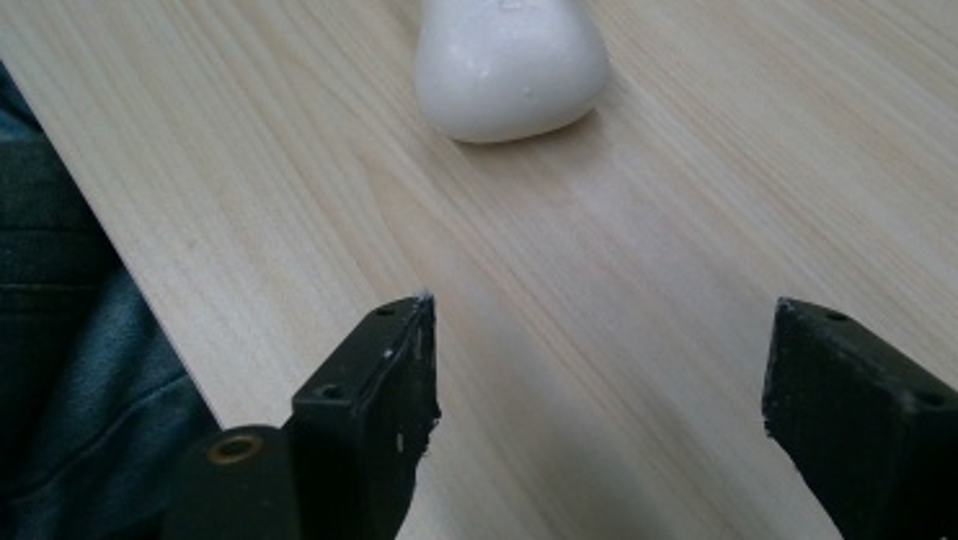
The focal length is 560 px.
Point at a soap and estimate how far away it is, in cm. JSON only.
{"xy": [509, 50], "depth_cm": 13.5}
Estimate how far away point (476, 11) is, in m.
0.138
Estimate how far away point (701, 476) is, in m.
0.132
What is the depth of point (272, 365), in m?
0.141
